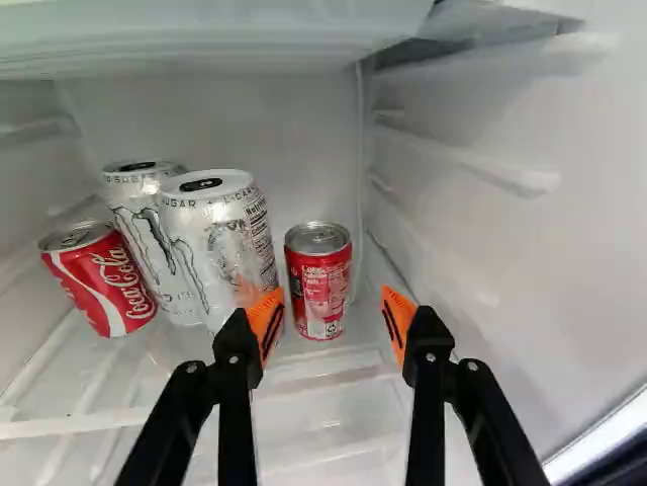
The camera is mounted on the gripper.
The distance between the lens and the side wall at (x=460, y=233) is 7.8 inches.
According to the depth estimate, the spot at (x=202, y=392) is 4.4 inches from the camera.
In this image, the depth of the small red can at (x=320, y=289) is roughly 7.8 inches.
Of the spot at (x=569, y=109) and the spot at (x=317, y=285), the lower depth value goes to the spot at (x=569, y=109).
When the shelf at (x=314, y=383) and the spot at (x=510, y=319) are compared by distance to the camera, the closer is the spot at (x=510, y=319).
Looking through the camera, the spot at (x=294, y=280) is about 7.9 inches away.
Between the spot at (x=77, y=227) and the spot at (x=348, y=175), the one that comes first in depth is the spot at (x=77, y=227).
